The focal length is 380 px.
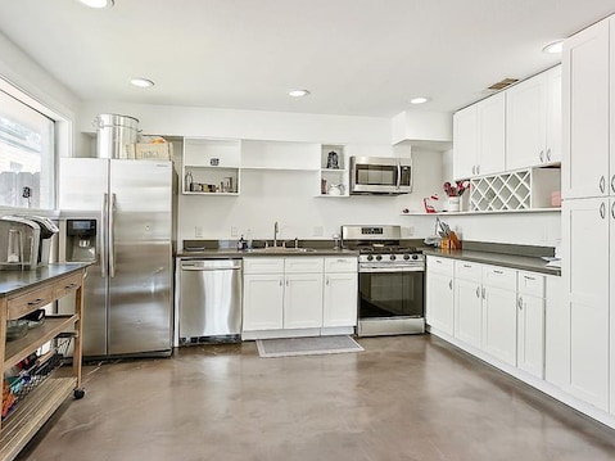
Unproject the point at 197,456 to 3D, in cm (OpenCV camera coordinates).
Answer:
(-59, 120, 201)

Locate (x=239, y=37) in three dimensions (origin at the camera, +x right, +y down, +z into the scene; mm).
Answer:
(-459, -1286, 2481)

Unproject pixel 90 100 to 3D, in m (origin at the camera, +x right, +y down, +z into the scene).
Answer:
(-2.25, -1.34, 3.77)

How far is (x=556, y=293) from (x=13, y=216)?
12.0 ft

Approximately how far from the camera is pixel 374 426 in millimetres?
2367

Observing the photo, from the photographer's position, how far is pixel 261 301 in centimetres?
391

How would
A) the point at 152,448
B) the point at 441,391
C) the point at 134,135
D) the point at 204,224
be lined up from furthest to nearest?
the point at 204,224 > the point at 134,135 > the point at 441,391 > the point at 152,448

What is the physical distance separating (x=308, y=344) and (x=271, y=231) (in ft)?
4.58

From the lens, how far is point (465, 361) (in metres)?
3.53

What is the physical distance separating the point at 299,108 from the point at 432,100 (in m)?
1.37

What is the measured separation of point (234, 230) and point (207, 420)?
7.82ft

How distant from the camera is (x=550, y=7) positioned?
2.21 meters

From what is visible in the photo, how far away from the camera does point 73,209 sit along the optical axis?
322 centimetres

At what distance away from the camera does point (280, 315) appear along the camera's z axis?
13.0 ft

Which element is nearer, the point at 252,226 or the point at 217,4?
the point at 217,4

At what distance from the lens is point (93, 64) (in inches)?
113

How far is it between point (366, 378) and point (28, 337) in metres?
2.36

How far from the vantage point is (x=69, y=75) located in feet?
10.1

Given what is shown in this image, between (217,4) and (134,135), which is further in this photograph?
(134,135)

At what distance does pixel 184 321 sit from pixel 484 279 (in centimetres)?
282

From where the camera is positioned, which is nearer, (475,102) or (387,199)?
(475,102)

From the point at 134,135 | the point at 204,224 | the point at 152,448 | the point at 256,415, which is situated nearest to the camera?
the point at 152,448

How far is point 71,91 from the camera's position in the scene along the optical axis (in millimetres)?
3491
